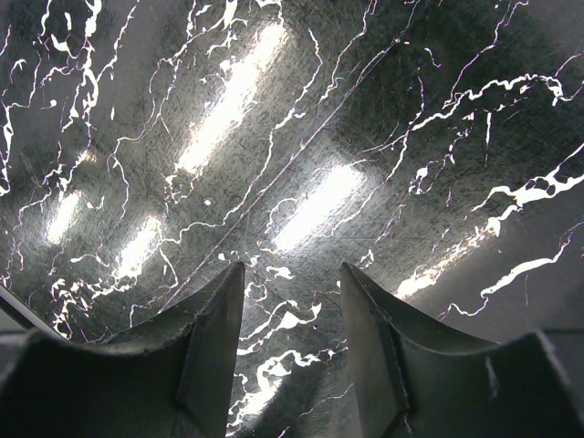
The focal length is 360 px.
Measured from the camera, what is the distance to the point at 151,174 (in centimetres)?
29.3

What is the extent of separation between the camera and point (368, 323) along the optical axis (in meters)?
0.095

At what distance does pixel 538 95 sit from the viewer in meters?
0.194

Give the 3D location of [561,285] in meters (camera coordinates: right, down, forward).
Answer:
(0.173, 0.040, 0.230)

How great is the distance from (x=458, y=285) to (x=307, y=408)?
197 millimetres

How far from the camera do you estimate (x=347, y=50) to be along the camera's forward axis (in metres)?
0.214

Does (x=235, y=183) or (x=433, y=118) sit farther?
(x=235, y=183)

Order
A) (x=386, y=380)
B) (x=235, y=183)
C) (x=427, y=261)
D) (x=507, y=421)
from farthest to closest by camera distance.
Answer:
(x=235, y=183)
(x=427, y=261)
(x=386, y=380)
(x=507, y=421)

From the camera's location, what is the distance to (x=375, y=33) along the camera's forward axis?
0.675 feet

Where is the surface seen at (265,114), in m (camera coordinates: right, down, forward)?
(-0.021, -0.074, 0.245)

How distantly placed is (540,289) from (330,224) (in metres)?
0.146

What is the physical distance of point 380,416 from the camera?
0.084m

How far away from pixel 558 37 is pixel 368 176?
12.3cm

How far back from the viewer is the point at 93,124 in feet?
0.953

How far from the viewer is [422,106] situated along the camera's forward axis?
214 mm

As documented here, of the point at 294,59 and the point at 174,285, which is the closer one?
the point at 294,59

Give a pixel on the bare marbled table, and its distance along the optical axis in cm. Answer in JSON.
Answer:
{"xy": [301, 138], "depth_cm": 24.3}

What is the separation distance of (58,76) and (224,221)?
0.176 metres
